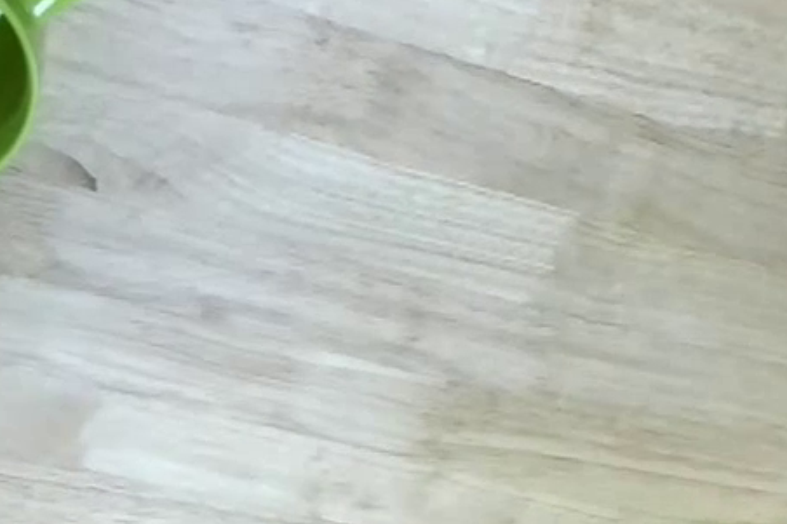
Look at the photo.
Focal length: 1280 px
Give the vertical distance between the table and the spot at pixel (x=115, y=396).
approx. 0 millimeters
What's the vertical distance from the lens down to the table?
approx. 537 millimeters
